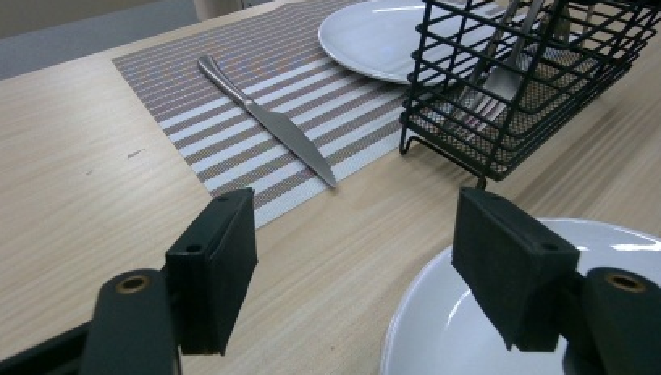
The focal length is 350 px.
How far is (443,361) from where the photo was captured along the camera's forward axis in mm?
158

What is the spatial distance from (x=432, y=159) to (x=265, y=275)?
14.8 cm

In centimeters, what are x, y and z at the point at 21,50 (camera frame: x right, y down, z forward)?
(-156.7, -69.3, 176.2)

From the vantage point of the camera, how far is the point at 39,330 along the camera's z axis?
0.583ft

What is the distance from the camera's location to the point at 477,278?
0.090 metres

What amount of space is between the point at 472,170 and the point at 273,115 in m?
0.162

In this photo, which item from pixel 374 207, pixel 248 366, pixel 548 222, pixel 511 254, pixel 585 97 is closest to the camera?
pixel 511 254

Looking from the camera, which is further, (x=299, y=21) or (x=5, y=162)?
(x=299, y=21)

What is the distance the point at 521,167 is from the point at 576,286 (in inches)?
8.28

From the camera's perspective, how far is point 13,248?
0.213m

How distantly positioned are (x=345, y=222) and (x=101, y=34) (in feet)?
7.549

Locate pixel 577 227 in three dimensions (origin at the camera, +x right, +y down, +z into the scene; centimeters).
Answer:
(13.4, 2.2, 18.9)

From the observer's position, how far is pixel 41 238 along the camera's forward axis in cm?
21.7

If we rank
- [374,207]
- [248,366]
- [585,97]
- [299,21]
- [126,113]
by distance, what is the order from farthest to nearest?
[299,21]
[126,113]
[585,97]
[374,207]
[248,366]

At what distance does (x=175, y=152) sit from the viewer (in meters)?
0.271

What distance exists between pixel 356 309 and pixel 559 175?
0.589 ft

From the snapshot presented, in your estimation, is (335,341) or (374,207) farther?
(374,207)

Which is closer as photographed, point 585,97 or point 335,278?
point 335,278

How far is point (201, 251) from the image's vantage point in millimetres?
69

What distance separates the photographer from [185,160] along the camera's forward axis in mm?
264

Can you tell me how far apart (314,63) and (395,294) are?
0.258 meters

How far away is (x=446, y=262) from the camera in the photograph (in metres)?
0.177

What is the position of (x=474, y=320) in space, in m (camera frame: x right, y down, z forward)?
(0.071, 0.065, 0.171)
